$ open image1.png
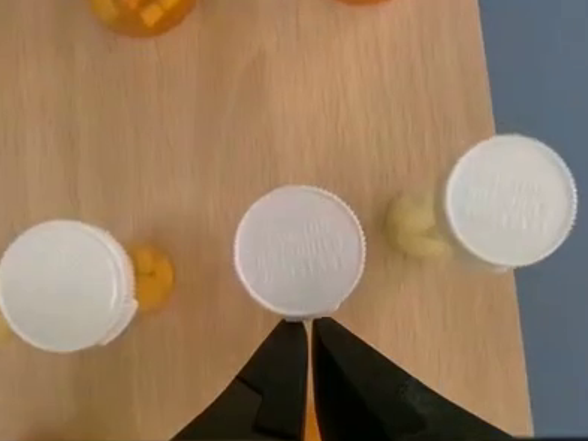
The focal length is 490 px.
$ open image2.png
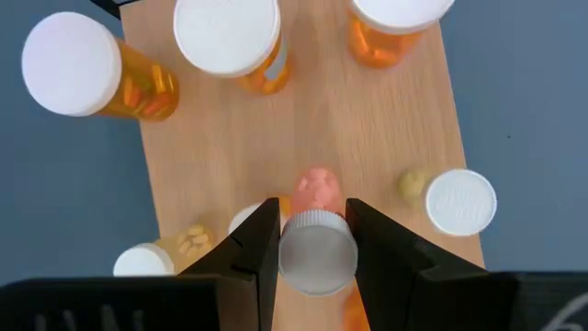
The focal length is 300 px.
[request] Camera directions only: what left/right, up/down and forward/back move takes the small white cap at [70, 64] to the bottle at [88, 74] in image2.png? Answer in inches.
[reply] right by 0.3, then down by 0.2, then back by 0.0
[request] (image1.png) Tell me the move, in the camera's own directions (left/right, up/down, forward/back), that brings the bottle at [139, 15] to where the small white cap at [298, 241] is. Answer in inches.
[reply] right by 1.8, then down by 2.9, then back by 2.1
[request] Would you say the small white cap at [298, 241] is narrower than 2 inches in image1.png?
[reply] yes
